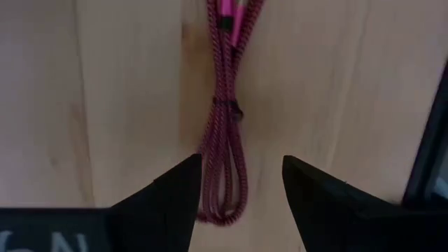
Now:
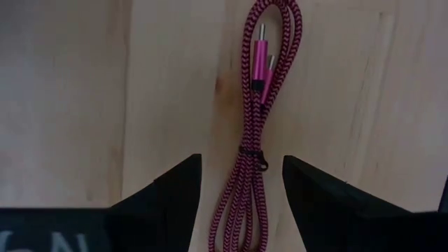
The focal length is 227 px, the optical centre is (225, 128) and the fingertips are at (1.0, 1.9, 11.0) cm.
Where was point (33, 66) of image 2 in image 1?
out of view
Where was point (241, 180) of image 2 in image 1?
[216, 133]
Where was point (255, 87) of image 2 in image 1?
[223, 24]
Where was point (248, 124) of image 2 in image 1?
[219, 70]
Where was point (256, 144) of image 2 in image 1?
[230, 92]
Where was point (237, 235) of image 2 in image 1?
[216, 192]
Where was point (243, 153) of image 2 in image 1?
[217, 104]
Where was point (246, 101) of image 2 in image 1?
[215, 42]
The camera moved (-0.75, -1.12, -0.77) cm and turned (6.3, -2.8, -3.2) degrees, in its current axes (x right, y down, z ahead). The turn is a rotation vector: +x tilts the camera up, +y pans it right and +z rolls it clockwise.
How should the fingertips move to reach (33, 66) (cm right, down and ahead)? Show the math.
Same point in image 1: out of view, so can't triangulate
Depth by eye ~ 11.8 cm
Right of the camera = (x - centre x) * depth / focal length = (33 - 225) * 11.8 / 227 = -10.0 cm
Down from the camera = (y - centre y) * depth / focal length = (66 - 128) * 11.8 / 227 = -3.2 cm
Offset = (right, down, depth) - fingertips = (-10.0, -3.2, 11.8) - (1.0, 1.9, 11.0) = (-11.0, -5.1, 0.8) cm
Between the fingers? no
